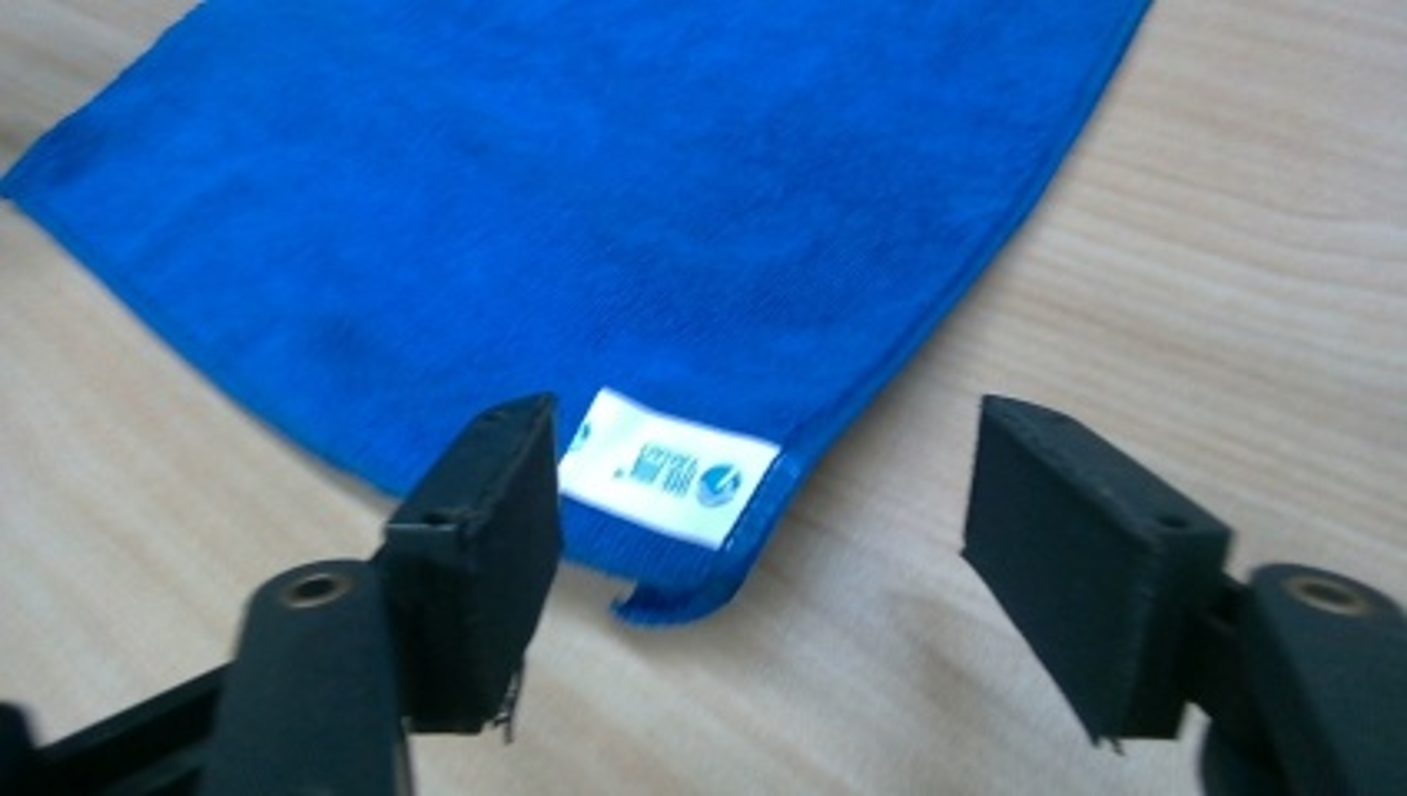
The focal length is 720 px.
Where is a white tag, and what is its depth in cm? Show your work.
Pixel: (665, 472)
Endpoints: (646, 527), (682, 420)
Apparent span = √((682 - 646)² + (527 - 420)²) = 113 px
True span ≈ 2.1 cm
Distance = focal length × true span / apparent span = 720 × 2.1 / 113 = 13.4 cm
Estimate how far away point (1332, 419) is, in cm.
14.2
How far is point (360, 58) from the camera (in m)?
0.257
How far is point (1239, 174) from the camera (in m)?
0.174
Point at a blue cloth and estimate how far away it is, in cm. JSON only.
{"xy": [433, 207], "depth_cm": 21.2}
